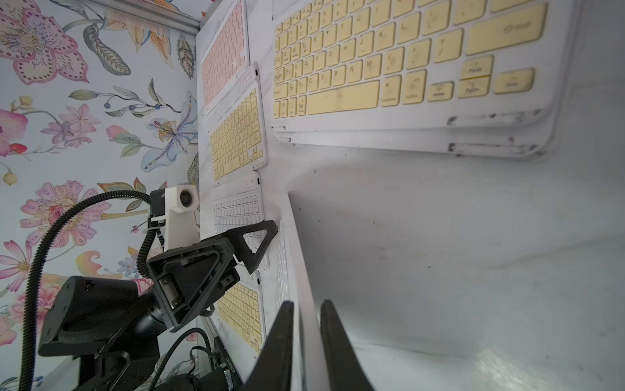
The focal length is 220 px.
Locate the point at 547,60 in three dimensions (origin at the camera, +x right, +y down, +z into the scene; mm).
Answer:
(105, -56, 101)

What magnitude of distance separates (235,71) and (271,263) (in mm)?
310

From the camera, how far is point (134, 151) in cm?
57.2

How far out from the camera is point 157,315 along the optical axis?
0.25 metres

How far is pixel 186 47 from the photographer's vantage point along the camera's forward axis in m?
0.60

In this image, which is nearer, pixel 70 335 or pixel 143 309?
pixel 70 335

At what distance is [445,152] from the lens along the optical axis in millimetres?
142

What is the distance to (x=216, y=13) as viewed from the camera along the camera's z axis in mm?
434

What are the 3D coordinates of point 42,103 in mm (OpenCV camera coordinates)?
(-582, -185, 451)

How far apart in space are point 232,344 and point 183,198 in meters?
0.38

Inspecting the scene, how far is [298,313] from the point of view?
0.299 feet

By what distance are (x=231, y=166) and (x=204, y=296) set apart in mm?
273

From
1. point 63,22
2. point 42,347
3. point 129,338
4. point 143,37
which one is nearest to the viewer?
point 42,347

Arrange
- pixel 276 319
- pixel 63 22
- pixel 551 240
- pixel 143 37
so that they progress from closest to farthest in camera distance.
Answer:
pixel 276 319 < pixel 551 240 < pixel 63 22 < pixel 143 37

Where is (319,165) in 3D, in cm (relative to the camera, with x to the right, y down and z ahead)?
(0.7, -3.1, 24.5)

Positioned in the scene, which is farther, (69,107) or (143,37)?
(143,37)

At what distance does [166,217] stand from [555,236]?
0.32m

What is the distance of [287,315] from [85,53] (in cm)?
72.7

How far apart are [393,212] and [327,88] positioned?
12.0cm

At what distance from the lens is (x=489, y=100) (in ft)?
0.39

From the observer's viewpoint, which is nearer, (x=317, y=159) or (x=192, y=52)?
(x=317, y=159)

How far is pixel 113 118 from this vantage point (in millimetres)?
530

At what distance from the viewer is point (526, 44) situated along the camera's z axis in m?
0.11
